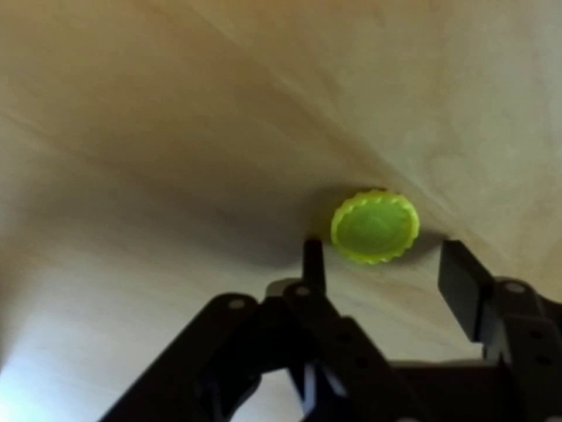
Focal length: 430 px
Question: Determine whether the yellow disc @ (374, 227) is narrower than 2 inches.
A. Yes
B. No
Answer: A. Yes

